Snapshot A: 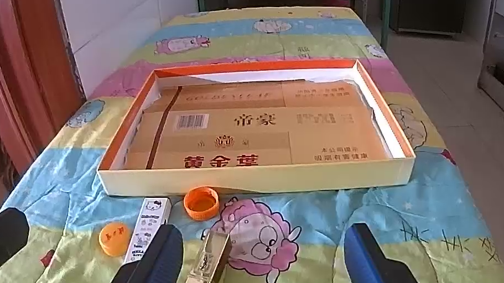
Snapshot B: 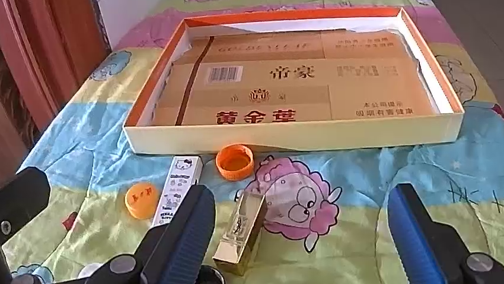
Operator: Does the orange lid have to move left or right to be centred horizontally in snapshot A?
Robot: Right.
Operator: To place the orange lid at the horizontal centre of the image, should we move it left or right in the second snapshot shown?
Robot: Right.
